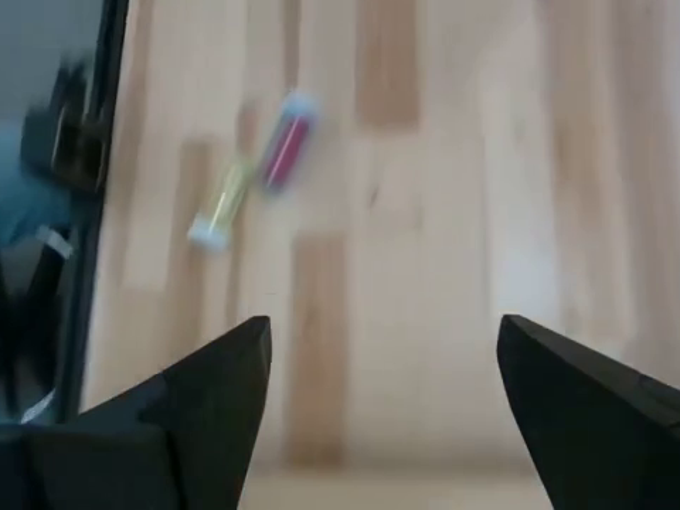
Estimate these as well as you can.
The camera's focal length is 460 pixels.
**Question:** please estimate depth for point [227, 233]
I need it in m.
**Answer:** About 0.32 m.

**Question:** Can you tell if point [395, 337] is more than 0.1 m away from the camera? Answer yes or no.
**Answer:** Yes.

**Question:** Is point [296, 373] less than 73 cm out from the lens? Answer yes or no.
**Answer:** Yes.

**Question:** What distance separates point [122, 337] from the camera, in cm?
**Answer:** About 32 cm.

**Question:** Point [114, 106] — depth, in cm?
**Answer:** About 36 cm.

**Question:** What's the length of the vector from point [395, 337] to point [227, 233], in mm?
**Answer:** About 135 mm.

